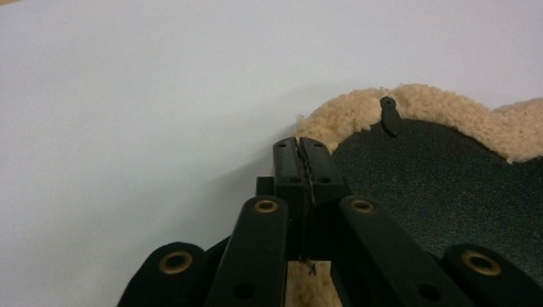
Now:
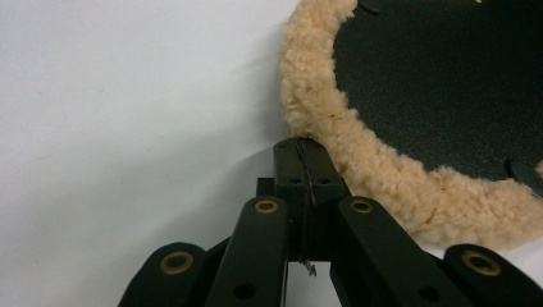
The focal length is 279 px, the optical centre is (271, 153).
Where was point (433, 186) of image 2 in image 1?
out of view
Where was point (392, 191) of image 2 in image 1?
out of view
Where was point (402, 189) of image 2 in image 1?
out of view
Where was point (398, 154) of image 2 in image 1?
out of view
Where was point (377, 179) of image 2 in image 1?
out of view
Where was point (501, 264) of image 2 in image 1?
on the gripper
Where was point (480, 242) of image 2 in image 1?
out of view
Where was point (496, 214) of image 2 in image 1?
out of view
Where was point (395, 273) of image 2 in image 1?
on the gripper
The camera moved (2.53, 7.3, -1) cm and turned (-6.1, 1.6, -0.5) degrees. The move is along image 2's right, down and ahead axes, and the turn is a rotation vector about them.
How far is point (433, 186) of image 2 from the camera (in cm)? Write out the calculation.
Match in image 1: out of view, so can't triangulate
Estimated depth ≈ 10.6 cm
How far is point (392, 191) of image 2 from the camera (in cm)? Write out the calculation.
Match in image 1: out of view, so can't triangulate
Estimated depth ≈ 10.1 cm
